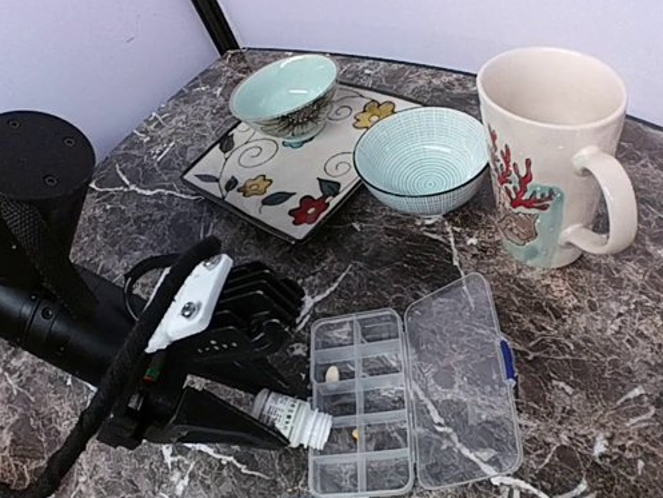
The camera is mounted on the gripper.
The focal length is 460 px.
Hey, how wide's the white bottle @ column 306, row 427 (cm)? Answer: 2.2 cm.
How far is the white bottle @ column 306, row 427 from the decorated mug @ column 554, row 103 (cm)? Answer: 26.7 cm.
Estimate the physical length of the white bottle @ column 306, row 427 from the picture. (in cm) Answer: 4.9 cm.
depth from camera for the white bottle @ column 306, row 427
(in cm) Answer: 26.0 cm.
